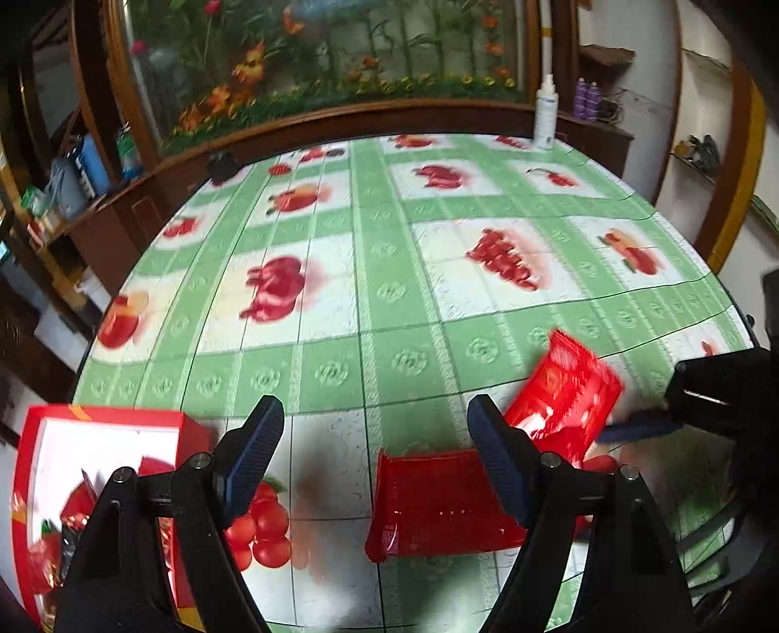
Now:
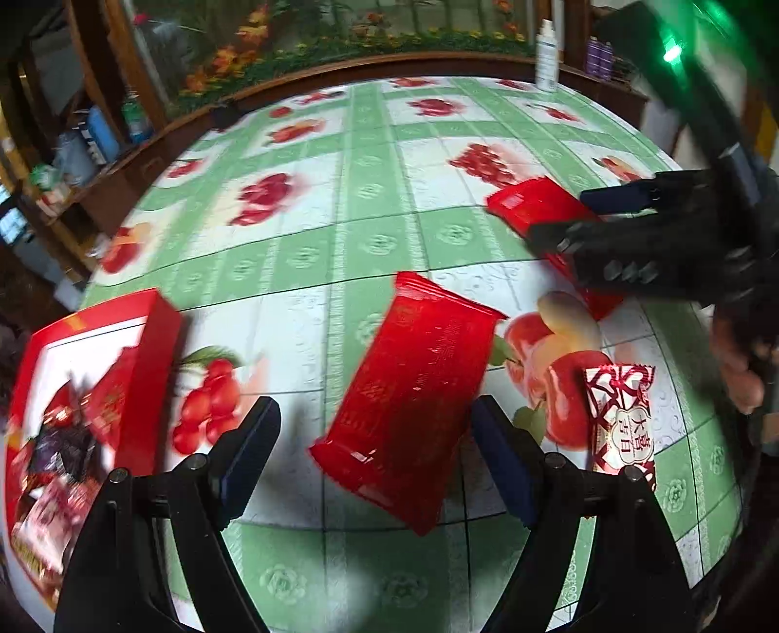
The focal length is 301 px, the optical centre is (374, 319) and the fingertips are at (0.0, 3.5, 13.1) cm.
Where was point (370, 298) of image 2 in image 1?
[408, 425]
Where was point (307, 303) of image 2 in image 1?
[344, 428]
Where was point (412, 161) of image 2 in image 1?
[429, 253]
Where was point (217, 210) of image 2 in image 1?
[225, 294]
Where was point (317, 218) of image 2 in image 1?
[339, 324]
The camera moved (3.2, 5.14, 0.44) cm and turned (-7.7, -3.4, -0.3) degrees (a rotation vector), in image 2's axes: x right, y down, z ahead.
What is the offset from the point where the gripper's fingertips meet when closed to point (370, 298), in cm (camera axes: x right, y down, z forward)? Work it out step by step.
Match in image 1: (408, 425)
Lens distortion: small
Corrected for the turn = (408, 425) rotated by (7.7, 3.4, 0.3) degrees = (424, 382)
Shift in y = 382 - 298 = 84 px
Pixels from centre = 382 - 319 = 63 px
Depth = (focal length × move down - pixels from centre × move ahead) / shift = (301 × 5.14 - 63 × 0.44) / 84 = (1547.14 - 27.72) / 84 = 1519.42 / 84 = 18.1 cm
Right of the camera = (x - centre x) × depth / focal length = (370 - 374) × 18.1 / 301 = -0.2 cm
Down from the camera = (y - centre y) × depth / focal length = (298 - 319) × 18.1 / 301 = -1.3 cm
Offset = (right, down, depth) - fingertips = (-0.2, -1.3, 18.1) - (0.0, 3.5, 13.1) = (-0.2, -4.8, 5.0) cm
Between the fingers? no
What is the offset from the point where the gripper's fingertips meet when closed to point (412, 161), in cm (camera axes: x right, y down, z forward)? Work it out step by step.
Match in image 1: (429, 253)
Lens distortion: too large to triangulate
Estimated depth ≈ 25.4 cm
Right of the camera ≈ 3.6 cm
Down from the camera ≈ -14.9 cm
Offset = (right, down, depth) - fingertips = (3.6, -14.9, 25.4) - (0.0, 3.5, 13.1) = (3.6, -18.4, 12.3) cm
Between the fingers? no
